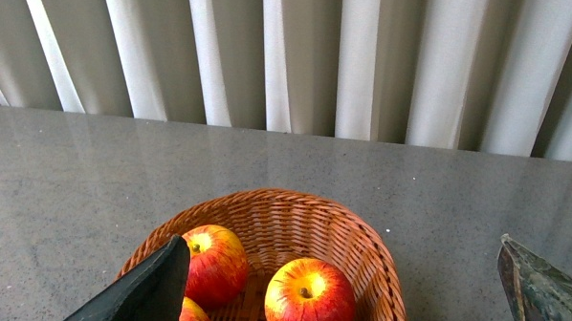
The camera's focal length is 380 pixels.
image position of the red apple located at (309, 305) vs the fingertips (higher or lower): lower
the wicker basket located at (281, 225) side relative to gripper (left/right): left
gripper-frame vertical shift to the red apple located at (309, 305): down 0.159m
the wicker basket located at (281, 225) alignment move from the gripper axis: left 0.035m, then down 0.194m
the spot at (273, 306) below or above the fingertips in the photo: below
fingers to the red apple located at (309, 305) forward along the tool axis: 0.116m
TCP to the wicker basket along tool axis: 0.255m
